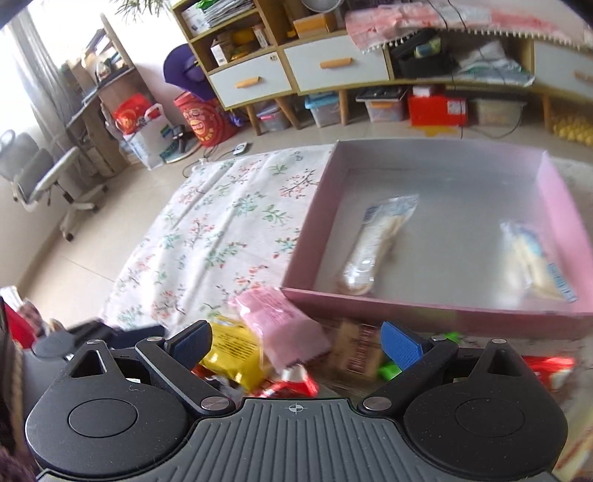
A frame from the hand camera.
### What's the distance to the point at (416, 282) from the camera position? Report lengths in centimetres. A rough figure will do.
21

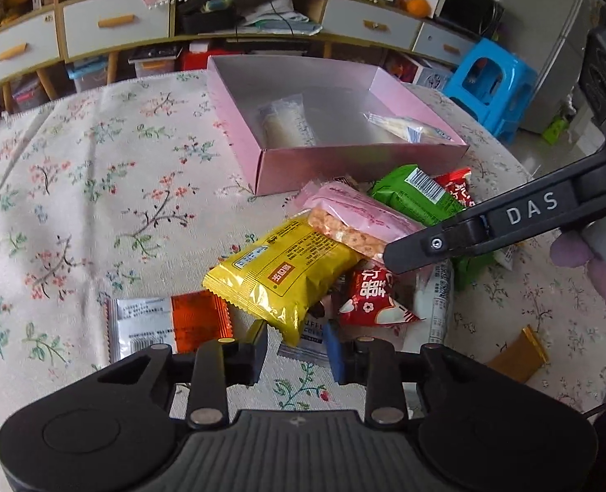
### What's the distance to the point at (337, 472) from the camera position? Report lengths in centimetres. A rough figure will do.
4

